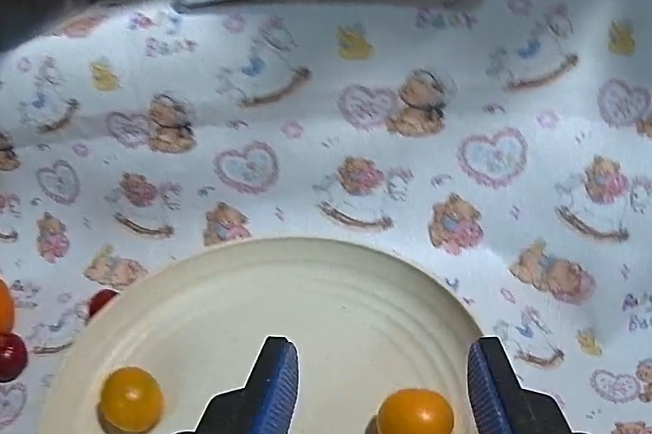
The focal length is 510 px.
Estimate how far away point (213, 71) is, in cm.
22.9
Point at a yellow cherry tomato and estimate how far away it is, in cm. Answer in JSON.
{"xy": [413, 420], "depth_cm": 17.1}
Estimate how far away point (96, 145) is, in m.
0.258
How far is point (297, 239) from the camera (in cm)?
25.7
